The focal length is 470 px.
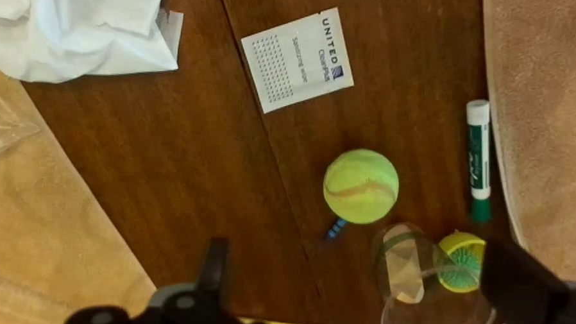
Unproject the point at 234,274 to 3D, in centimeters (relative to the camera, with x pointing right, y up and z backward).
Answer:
(-5.5, -11.5, -46.9)

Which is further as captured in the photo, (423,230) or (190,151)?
(423,230)

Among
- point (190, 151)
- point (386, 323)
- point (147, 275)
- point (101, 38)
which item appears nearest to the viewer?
point (101, 38)

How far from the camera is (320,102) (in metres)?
0.41

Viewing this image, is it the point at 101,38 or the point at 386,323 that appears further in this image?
the point at 386,323

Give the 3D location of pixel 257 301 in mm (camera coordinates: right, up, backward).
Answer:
(-32, -146, -486)

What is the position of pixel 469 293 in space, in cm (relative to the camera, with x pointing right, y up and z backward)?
(17.6, -12.8, -45.7)

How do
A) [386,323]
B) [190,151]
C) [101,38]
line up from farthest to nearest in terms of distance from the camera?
[190,151] > [386,323] > [101,38]

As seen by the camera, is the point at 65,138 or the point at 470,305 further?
the point at 470,305

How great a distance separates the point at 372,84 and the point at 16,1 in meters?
0.28

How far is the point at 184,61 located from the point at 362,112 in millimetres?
158

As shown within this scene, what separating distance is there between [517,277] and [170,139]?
32.2 cm

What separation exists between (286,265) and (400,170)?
14.7cm

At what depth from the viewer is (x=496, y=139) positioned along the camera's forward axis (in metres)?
0.43

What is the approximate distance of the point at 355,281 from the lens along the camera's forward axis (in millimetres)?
490

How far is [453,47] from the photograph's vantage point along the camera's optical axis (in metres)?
0.41

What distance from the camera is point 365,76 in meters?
0.41

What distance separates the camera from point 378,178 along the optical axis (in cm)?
38.3

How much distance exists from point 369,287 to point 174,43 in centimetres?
31.1

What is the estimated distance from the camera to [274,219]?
0.45m

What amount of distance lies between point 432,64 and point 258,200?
19.3 cm

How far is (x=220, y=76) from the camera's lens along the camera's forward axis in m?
0.39

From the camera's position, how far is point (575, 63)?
1.374ft
